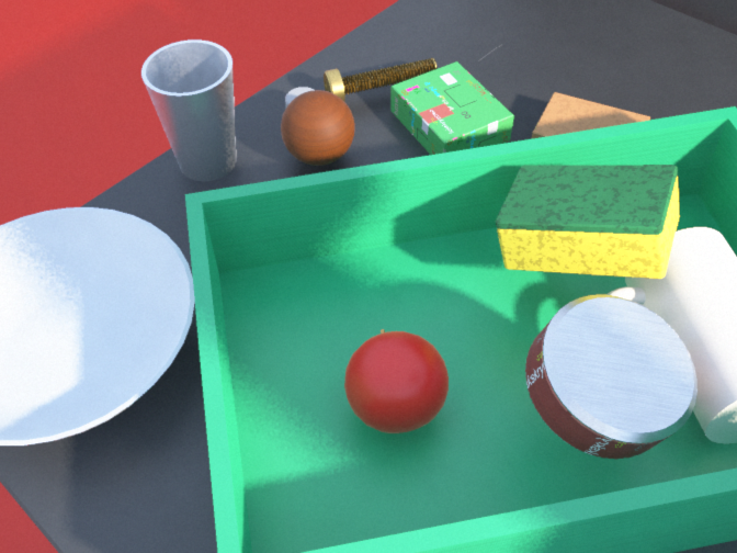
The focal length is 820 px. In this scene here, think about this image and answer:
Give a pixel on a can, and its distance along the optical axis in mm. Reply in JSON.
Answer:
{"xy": [610, 376], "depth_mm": 432}

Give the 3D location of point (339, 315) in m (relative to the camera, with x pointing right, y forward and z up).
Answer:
(-0.020, 0.559, -0.026)

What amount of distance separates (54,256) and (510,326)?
32.3 centimetres

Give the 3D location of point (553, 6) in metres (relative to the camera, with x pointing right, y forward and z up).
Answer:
(0.175, 0.792, 0.257)

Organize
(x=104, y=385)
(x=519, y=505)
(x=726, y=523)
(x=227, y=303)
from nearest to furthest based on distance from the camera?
(x=726, y=523)
(x=519, y=505)
(x=104, y=385)
(x=227, y=303)

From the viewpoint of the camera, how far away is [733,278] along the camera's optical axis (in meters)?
0.49

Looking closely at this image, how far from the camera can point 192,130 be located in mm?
600

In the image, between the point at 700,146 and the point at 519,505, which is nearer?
the point at 519,505

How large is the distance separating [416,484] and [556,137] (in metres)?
0.25

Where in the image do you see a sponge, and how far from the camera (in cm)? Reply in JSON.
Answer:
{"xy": [590, 219], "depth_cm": 48.4}

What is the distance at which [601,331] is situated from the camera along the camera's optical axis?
44.5cm

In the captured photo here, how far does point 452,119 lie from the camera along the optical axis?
0.65m

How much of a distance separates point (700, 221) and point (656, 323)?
0.19 meters

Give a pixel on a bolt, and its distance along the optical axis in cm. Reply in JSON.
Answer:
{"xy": [375, 77], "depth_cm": 69.5}

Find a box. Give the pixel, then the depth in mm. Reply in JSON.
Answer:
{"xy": [451, 111], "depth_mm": 655}

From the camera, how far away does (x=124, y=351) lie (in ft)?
1.77

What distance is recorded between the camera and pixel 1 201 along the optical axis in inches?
59.82

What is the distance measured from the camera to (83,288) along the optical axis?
1.888 ft

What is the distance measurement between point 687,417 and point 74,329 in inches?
15.19

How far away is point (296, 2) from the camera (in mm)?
1918

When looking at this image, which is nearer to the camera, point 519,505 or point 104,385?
point 519,505
